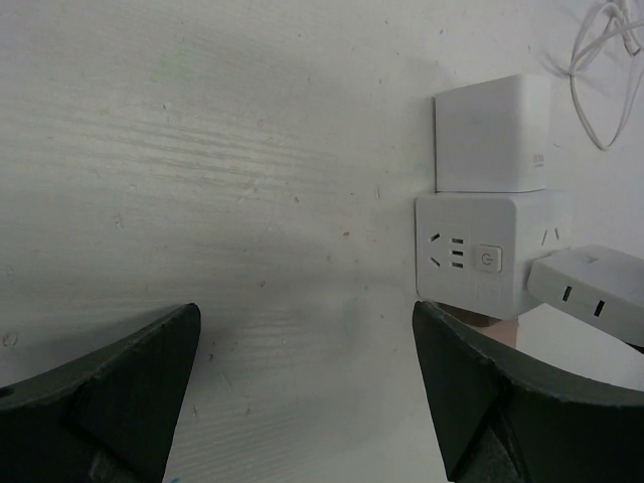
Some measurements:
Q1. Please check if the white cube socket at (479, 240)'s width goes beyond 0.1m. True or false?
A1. false

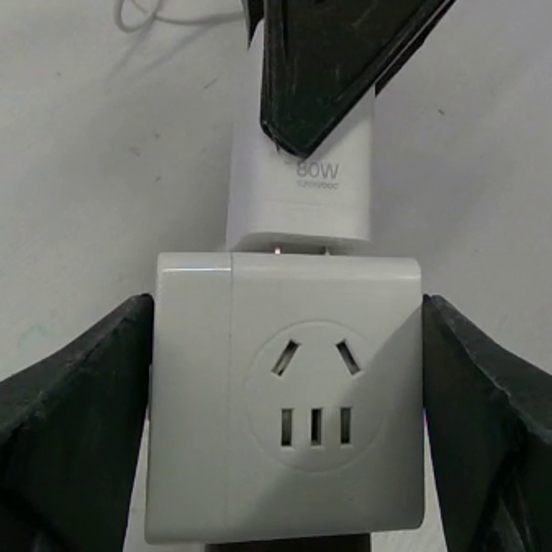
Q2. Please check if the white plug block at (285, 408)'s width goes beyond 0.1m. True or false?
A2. false

